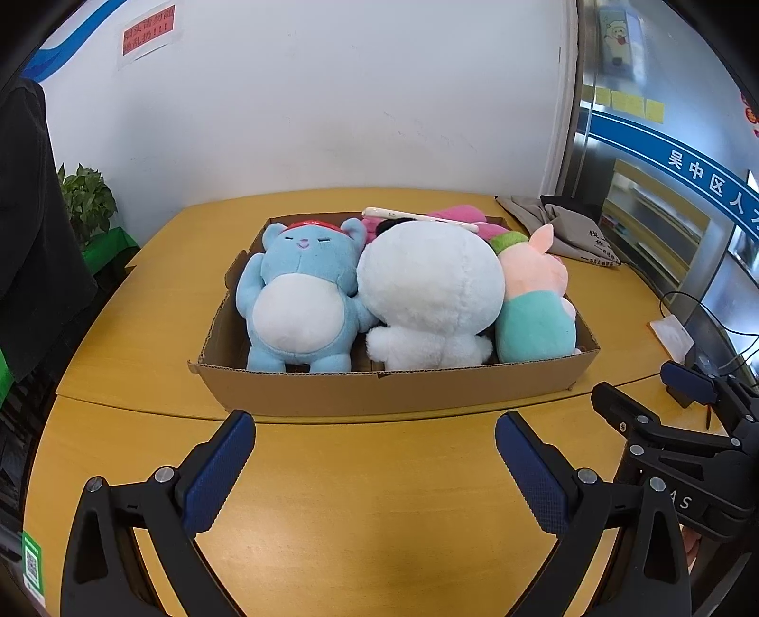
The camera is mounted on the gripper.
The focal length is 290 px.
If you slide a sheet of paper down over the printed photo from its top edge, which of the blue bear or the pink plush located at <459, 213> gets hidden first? the pink plush
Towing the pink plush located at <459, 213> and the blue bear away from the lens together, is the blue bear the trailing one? yes
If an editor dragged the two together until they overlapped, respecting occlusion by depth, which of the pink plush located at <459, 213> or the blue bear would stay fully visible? the blue bear
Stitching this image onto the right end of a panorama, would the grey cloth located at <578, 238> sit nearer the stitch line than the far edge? no
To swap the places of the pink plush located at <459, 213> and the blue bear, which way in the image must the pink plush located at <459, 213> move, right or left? left
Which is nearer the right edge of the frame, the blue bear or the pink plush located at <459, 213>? the pink plush
